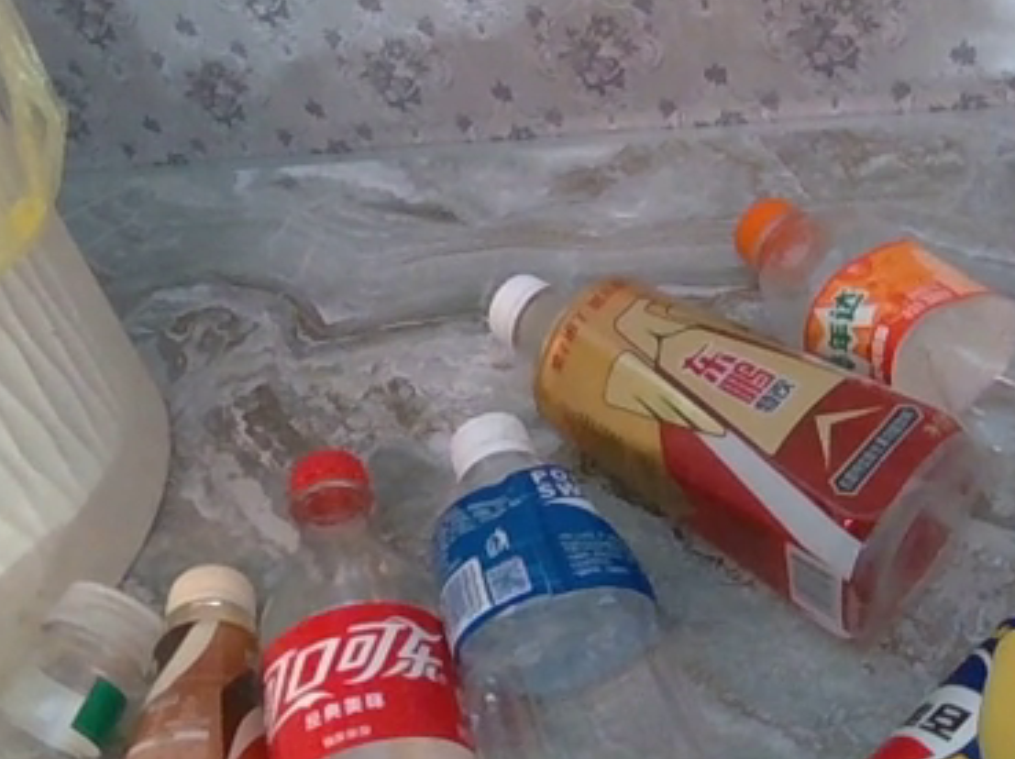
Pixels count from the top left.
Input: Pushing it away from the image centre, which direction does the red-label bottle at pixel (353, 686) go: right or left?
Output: left
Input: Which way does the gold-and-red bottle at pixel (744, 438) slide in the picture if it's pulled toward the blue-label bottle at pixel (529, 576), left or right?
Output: left
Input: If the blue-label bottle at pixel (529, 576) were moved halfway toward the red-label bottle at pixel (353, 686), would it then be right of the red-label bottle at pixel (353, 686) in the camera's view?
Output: yes
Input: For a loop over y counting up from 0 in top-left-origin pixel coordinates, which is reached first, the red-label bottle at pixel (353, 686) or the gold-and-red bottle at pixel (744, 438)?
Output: the gold-and-red bottle
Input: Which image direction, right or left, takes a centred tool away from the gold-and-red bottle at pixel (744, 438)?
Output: left
